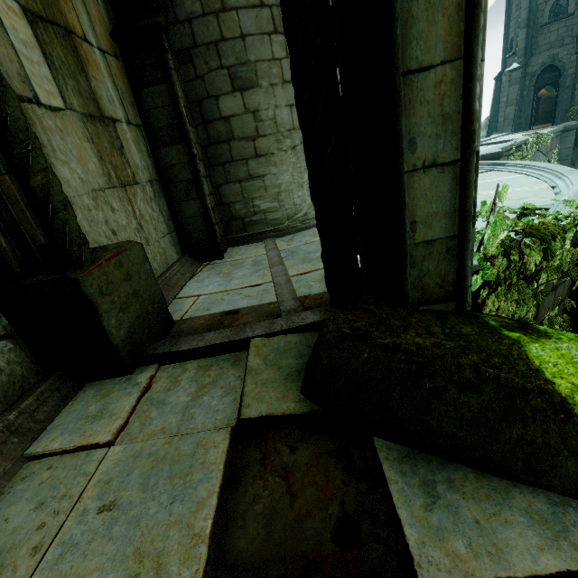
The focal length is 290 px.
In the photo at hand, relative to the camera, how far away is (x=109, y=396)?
224cm

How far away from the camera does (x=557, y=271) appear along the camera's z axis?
3213mm

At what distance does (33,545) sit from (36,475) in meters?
0.48

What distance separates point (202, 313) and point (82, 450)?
1862mm

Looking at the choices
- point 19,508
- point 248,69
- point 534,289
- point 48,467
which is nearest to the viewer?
point 19,508

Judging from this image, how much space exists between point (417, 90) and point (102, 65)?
4683 mm

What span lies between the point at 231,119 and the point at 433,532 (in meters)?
6.41

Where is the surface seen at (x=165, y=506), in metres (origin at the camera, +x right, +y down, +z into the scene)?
(-0.59, 1.04, 1.38)

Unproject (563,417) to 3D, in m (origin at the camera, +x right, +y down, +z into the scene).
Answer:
(1.15, 0.54, 1.21)

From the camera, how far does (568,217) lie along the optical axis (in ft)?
10.5

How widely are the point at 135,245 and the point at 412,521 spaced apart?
2.98 metres

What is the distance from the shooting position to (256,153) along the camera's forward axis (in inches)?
233

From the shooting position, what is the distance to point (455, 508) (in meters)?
1.20

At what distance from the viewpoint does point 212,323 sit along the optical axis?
318 cm

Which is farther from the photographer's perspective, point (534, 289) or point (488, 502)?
point (534, 289)

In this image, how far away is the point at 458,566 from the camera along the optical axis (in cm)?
104

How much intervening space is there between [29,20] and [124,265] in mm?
2830

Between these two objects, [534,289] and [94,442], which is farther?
[534,289]

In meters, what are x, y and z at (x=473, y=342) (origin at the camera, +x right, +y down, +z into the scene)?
(1.04, 0.30, 1.63)

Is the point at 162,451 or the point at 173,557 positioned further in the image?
the point at 162,451

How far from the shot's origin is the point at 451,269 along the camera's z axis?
212 cm

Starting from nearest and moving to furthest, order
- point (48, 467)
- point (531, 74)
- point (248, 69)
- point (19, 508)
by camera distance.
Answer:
point (19, 508)
point (48, 467)
point (248, 69)
point (531, 74)

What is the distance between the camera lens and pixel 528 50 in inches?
725
